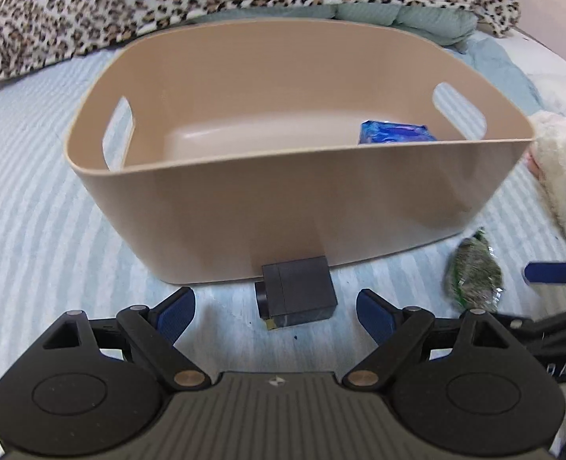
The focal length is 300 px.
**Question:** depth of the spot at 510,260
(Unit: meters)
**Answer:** Approximately 0.207 meters.

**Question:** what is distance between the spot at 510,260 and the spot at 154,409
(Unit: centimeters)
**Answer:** Approximately 28.0 centimeters.

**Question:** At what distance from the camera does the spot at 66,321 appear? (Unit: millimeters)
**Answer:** Approximately 77 millimeters.

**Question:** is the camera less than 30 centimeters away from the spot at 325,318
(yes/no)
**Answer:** Yes.

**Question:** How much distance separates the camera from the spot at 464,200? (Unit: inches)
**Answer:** Approximately 6.5 inches.

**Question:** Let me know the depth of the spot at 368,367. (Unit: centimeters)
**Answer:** Approximately 6.5 centimeters.

